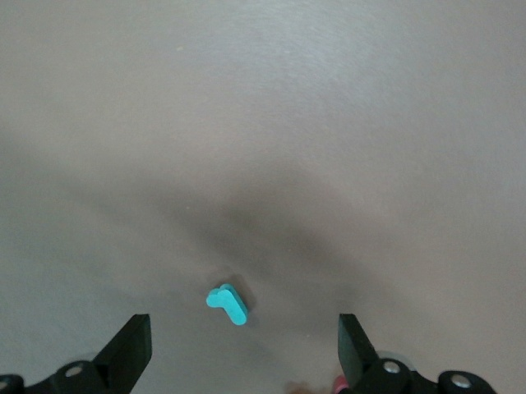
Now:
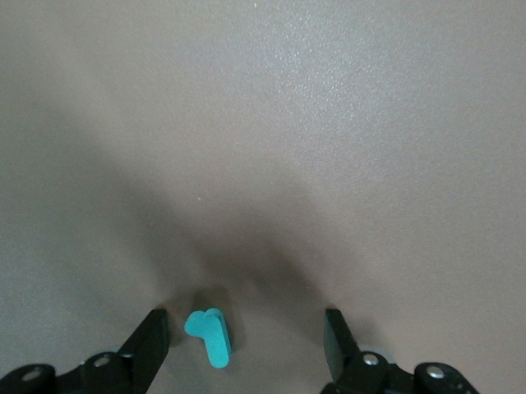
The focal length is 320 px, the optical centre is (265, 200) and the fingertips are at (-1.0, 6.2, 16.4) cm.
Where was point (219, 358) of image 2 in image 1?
[238, 318]
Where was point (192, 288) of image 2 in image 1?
[205, 272]
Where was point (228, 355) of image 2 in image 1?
[245, 316]
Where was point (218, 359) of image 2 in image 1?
[237, 319]
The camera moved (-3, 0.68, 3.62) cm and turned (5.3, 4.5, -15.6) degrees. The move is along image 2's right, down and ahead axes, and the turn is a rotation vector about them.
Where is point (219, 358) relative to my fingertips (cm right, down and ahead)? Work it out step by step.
Same point in image 1: (238, 318)
Lens distortion: small
Without the rotation = (238, 318) rotated by (-5.3, -4.5, 15.6) degrees = (175, 339)
Shift in x = 175 - 219 = -44 px
Pixels from centre = 175 - 265 = -90 px
Depth = (focal length * move right - pixels from centre * move ahead) / shift = (320 * (-3) - (-90) * 3.62) / (-44) = (-960 - (-325.8)) / (-44) = -634.2 / (-44) = 14.4 cm
Right of the camera = (x - centre x) * depth / focal length = (219 - 265) * 14.4 / 320 = -2.1 cm
Down from the camera = (y - centre y) * depth / focal length = (358 - 200) * 14.4 / 320 = 7.1 cm
From the fingertips = (right, down, depth) - fingertips = (-2.1, 7.1, 14.4) - (-1.0, 6.2, 16.4) = (-1.1, 0.9, -2.0) cm
Between the fingers? yes
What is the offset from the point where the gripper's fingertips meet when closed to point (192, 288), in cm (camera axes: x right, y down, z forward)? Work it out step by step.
Same point in image 1: (205, 272)
Lens distortion: small
Without the rotation = (205, 272) rotated by (-5.3, -4.5, 15.6) degrees = (155, 282)
Shift in x = 155 - 192 = -37 px
Pixels from centre = 155 - 265 = -110 px
Depth = (focal length * move right - pixels from centre * move ahead) / shift = (320 * (-3) - (-110) * 3.62) / (-37) = (-960 - (-398.2)) / (-37) = -561.8 / (-37) = 15.2 cm
Right of the camera = (x - centre x) * depth / focal length = (192 - 265) * 15.2 / 320 = -3.5 cm
Down from the camera = (y - centre y) * depth / focal length = (288 - 200) * 15.2 / 320 = 4.2 cm
From the fingertips = (right, down, depth) - fingertips = (-3.5, 4.2, 15.2) - (-1.0, 6.2, 16.4) = (-2.5, -2.0, -1.2) cm
Between the fingers? no
